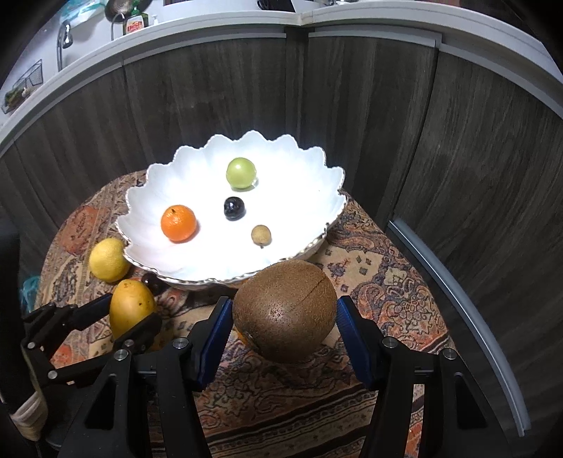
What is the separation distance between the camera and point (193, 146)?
497 mm

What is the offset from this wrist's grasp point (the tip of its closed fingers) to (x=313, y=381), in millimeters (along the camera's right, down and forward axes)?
(24, 85, 32)

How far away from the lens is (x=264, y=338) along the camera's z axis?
3.85 inches

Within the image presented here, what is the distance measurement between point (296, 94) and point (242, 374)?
0.635 meters

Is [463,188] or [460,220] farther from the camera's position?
[460,220]

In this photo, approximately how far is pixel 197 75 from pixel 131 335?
1.742 feet

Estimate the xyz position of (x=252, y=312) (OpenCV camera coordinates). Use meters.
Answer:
(-0.016, 0.035, 0.103)

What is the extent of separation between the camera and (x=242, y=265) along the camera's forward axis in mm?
238

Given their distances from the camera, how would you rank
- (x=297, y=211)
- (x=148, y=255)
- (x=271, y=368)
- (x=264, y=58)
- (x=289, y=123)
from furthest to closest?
(x=289, y=123) > (x=264, y=58) > (x=297, y=211) > (x=148, y=255) > (x=271, y=368)

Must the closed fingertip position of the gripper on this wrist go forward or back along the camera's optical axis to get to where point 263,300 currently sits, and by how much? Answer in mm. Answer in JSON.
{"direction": "back", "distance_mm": 25}

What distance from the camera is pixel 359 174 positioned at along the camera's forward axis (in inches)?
16.69

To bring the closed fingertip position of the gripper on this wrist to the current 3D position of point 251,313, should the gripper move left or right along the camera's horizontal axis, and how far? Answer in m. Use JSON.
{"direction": "left", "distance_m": 0.018}

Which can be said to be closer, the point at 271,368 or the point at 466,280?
the point at 271,368

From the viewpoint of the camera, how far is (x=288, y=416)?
0.457 feet

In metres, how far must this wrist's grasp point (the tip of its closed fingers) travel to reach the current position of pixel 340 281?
0.115

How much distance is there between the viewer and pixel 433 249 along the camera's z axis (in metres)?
0.310

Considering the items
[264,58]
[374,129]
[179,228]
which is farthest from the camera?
[264,58]

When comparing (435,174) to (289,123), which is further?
(289,123)

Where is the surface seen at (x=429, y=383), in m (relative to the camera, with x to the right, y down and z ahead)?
(0.056, 0.055, 0.057)

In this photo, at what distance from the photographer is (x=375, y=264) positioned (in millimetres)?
243

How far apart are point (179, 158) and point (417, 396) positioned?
44.3 centimetres

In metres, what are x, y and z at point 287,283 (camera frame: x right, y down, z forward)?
(0.001, 0.021, 0.109)

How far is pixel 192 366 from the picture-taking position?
0.210 feet

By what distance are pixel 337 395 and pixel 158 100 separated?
619mm

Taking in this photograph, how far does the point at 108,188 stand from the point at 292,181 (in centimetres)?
41.8

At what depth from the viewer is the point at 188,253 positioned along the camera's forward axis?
0.247 m

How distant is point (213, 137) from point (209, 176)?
0.070m
